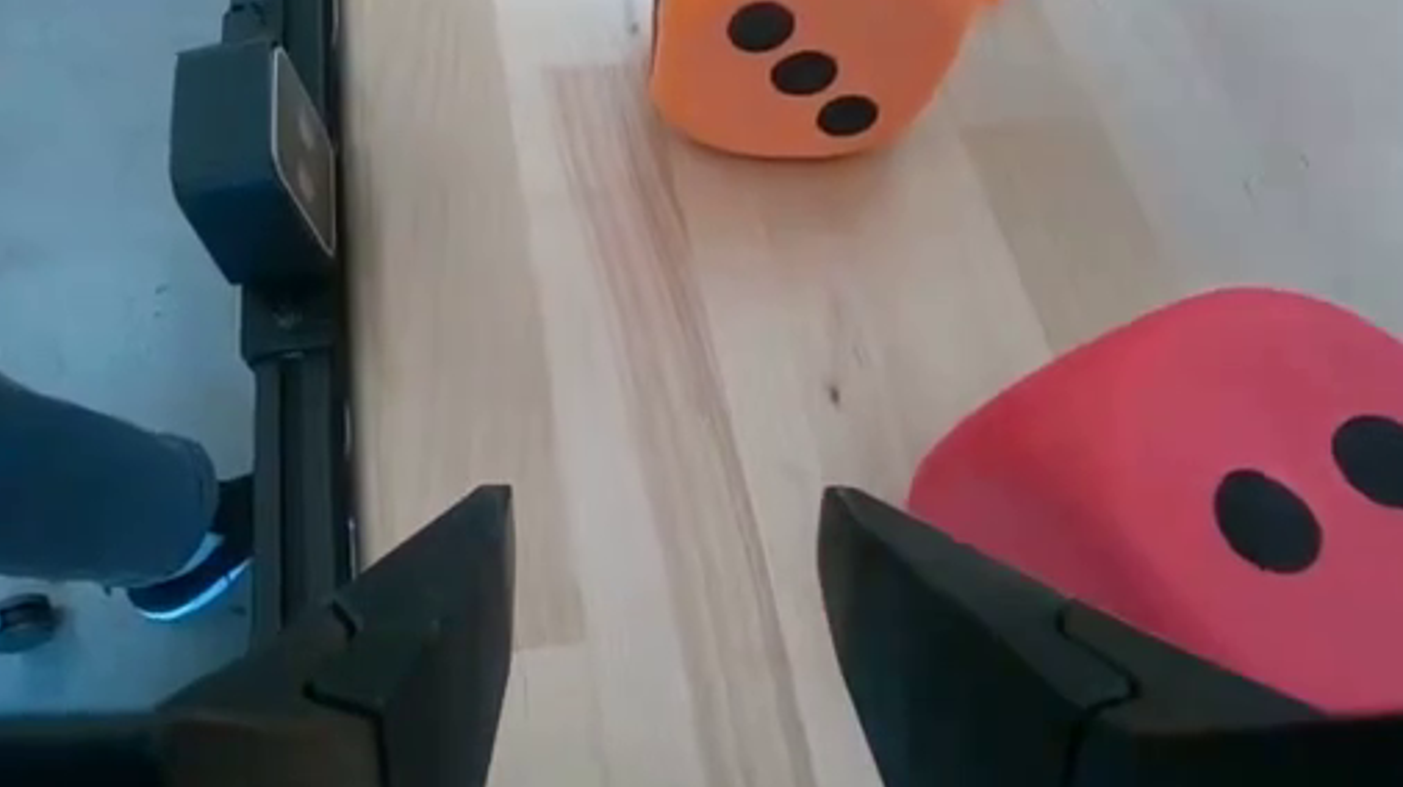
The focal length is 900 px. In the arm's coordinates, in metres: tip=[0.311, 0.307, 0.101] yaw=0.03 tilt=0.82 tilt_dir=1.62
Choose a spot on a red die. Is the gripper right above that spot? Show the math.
Red die: at (1226, 544)
Going straight down, the gripper lands at: (648, 667)
Offset right in the image ≈ 0.093 m
Offset up in the image ≈ 0.009 m
Image right, in the arm's axes = (cos(yaw), sin(yaw)) = (cos(0.03), sin(0.03)) = (1.000, 0.030)
Image up, in the arm's axes = (-sin(yaw), cos(yaw)) = (-0.030, 1.000)
Move = offset right * image right + offset up * image up = 0.093 * (1.000, 0.030) + 0.009 * (-0.030, 1.000) = (0.093, 0.012) m
Target = tip + move = (0.311, 0.307) + (0.093, 0.012) = (0.404, 0.319) m
Length of the move = sqrt(0.093^2 + 0.012^2) = 0.094 m
Lined up (within 0.02 m)? 0.094 >= 0.02, so no
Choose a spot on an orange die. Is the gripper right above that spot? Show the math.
Orange die: at (824, 4)
Going straight down, the gripper lands at: (648, 667)
Offset right in the image ≈ 0.044 m
Offset up in the image ≈ 0.149 m
Image right, in the arm's axes = (cos(yaw), sin(yaw)) = (cos(0.03), sin(0.03)) = (1.000, 0.030)
Image up, in the arm's axes = (-sin(yaw), cos(yaw)) = (-0.030, 1.000)
Move = offset right * image right + offset up * image up = 0.044 * (1.000, 0.030) + 0.149 * (-0.030, 1.000) = (0.040, 0.150) m
Target = tip + move = (0.311, 0.307) + (0.040, 0.150) = (0.351, 0.457) m
Length of the move = sqrt(0.040^2 + 0.150^2) = 0.155 m
Lined up (within 0.02 m)? 0.155 >= 0.02, so no
